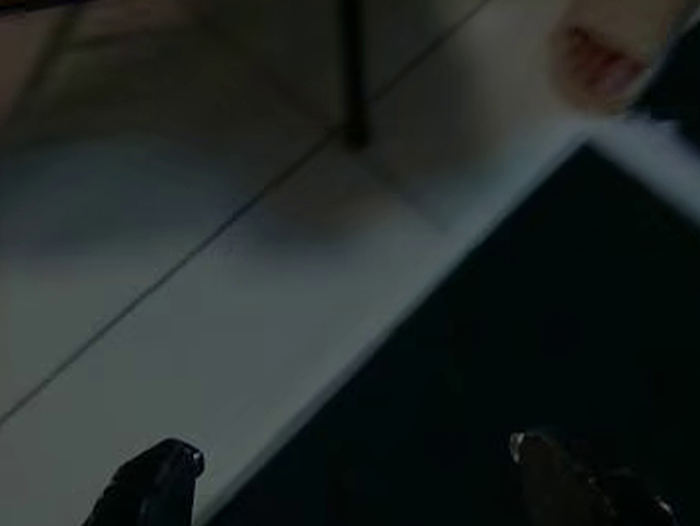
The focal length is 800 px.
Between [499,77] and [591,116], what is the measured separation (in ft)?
0.39

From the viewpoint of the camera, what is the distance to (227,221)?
3.000 ft

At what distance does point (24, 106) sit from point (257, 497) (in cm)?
55.1

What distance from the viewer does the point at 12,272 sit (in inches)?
34.38

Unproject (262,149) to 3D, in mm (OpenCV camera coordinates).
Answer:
(-104, -131, 956)

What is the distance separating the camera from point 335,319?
87.5cm

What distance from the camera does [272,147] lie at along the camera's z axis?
0.96m

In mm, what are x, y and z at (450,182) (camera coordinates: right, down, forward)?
(116, -90, 956)

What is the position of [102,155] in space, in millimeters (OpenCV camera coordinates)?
(-293, -126, 938)

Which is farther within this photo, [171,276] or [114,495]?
[171,276]

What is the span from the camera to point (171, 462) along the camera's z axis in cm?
9.8

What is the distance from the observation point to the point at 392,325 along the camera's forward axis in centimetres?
87.9

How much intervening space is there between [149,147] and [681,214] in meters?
0.63

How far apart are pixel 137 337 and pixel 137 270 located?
7.9 centimetres

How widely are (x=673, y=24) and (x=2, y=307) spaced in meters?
0.81

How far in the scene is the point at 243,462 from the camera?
0.80 metres

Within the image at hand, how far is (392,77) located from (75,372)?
492 mm

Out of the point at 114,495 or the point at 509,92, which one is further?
the point at 509,92

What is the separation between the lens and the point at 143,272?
2.894 feet

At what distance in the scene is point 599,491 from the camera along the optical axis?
88mm

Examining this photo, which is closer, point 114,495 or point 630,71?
point 114,495
